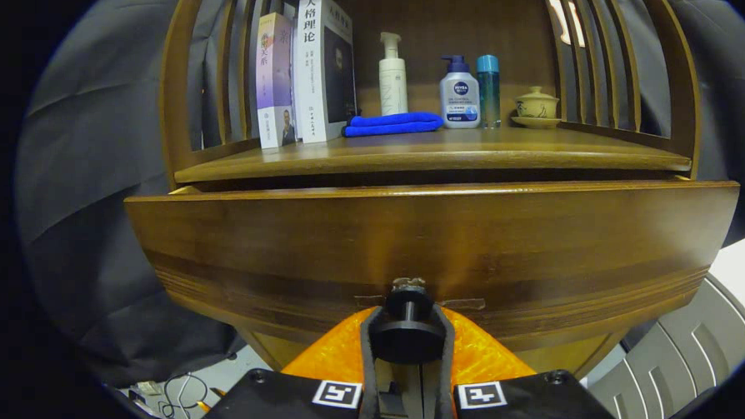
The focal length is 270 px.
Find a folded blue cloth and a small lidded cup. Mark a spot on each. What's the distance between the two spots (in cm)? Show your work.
Folded blue cloth: at (392, 124), depth ≈ 36.3 cm
Small lidded cup: at (536, 105), depth ≈ 39.1 cm
Offset in the image plane ≈ 23.8 cm
Depth offset = 39.1 - 36.3 = 2.8 cm
Distance = √(offset in the image plane² + depth offset²) = √(23.8² + 2.8²) = 24.0 cm
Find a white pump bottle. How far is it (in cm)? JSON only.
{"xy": [392, 75], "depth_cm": 38.8}
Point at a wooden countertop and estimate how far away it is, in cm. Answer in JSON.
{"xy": [583, 152], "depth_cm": 16.8}
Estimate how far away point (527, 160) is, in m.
0.171
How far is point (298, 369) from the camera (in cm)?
7.8
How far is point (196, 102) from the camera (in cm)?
58.4
